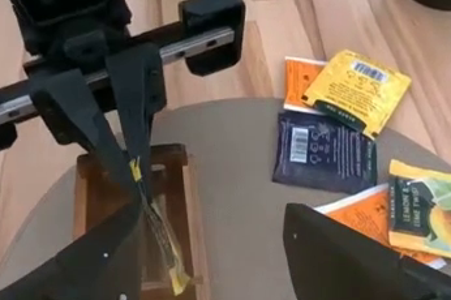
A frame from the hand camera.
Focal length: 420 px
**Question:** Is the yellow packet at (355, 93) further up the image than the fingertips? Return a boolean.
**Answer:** True.

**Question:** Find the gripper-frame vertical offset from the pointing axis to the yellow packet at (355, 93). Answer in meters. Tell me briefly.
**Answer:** Shift 0.023 meters down.

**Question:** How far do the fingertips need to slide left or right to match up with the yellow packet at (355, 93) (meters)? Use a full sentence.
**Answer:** Measured sideways from the fingers, the position of the yellow packet at (355, 93) is 0.133 meters right.

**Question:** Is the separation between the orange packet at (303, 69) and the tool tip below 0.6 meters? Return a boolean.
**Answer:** True

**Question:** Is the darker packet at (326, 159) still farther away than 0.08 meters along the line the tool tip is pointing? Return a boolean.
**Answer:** True

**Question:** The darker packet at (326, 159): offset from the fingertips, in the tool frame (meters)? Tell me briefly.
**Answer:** It's 0.101 meters right, 0.064 meters down and 0.200 meters forward.

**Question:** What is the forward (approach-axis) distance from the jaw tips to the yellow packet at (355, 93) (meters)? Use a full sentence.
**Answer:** Ignoring sideways offset, the yellow packet at (355, 93) is ahead of the fingertips along the approach axis by 0.242 meters.

